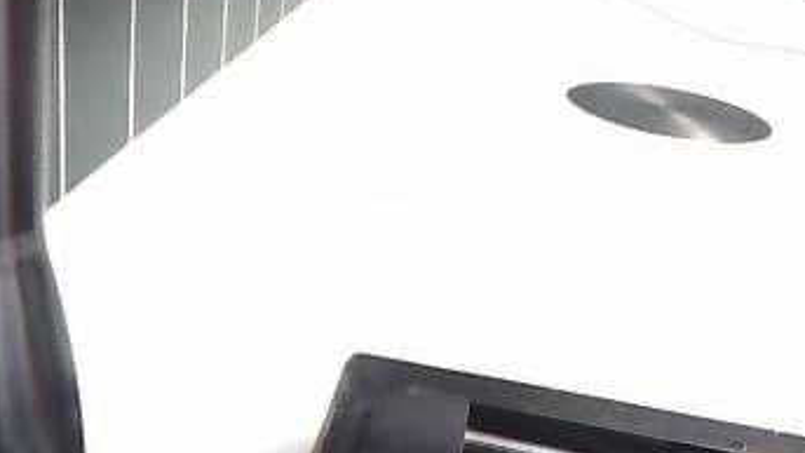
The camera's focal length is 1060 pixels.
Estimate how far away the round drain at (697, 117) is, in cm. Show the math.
Actual size ≈ 16.8 cm
Opposite edges: (569, 92), (771, 132)
Size in pixels = √((771 − 569)² + (132 − 92)²) = 206 px
Depth = focal length × actual size ÷ size in pixels = 1060 × 16.8 ÷ 206 = 86.4 cm
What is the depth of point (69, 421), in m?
0.205
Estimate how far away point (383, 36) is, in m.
1.037
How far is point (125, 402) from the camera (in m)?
0.407
